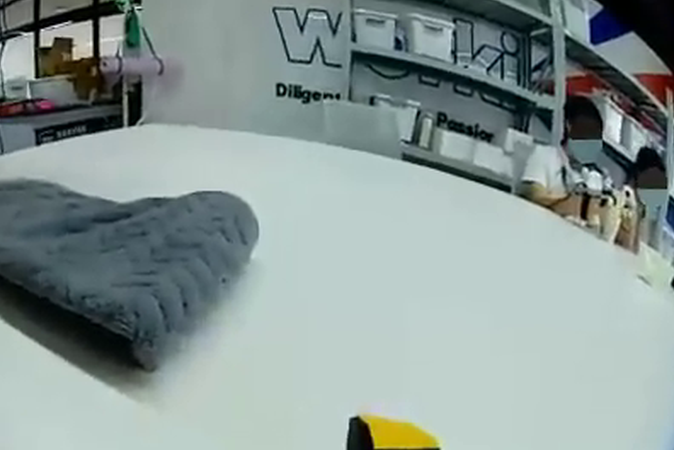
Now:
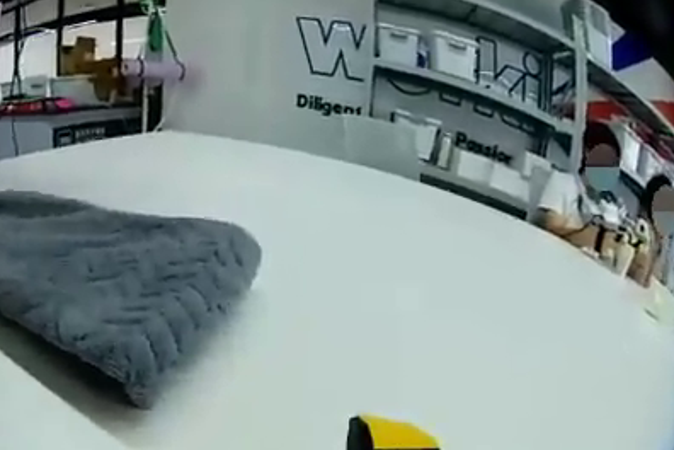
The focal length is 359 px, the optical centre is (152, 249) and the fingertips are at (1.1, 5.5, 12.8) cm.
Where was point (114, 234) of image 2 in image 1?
[123, 209]
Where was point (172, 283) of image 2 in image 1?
[181, 252]
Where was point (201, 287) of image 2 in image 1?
[208, 257]
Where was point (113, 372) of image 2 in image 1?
[121, 329]
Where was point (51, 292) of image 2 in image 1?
[58, 260]
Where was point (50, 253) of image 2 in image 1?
[55, 228]
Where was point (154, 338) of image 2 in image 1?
[162, 299]
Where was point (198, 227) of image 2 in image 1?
[207, 199]
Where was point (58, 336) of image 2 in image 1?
[66, 297]
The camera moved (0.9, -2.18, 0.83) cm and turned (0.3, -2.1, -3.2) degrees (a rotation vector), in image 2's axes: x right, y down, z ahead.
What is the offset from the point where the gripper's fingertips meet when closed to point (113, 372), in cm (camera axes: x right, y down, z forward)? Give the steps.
In image 1: (121, 329)
Lens distortion: too large to triangulate
Depth ≈ 17.7 cm
Right of the camera ≈ -2.0 cm
Down from the camera ≈ 6.3 cm
Offset = (right, down, depth) − fingertips = (-2.0, 6.3, 17.7) − (1.1, 5.5, 12.8) = (-3.1, 0.8, 4.9) cm
Would the fingertips close on that exact spot? no
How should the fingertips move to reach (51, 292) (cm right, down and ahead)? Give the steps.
In image 1: (58, 260)
Lens distortion: small
Corrected for the turn = (58, 260) rotated by (-0.3, 2.1, 3.2) degrees = (71, 257)
Parallax in y = 257 − 292 = -35 px
Pixels from centre = 257 − 249 = 8 px
Depth = (focal length × move down − pixels from centre × move ahead) / parallax = (359 × (-2.18) − 8 × 0.83) / (-35) = (-782.62 − 6.64) / (-35) = -789.26 / (-35) = 22.6 cm
Right of the camera ≈ -6.5 cm
Down from the camera ≈ 2.8 cm
Offset = (right, down, depth) − fingertips = (-6.5, 2.8, 22.6) − (1.1, 5.5, 12.8) = (-7.6, -2.7, 9.8) cm
Would the fingertips close on that exact spot? no
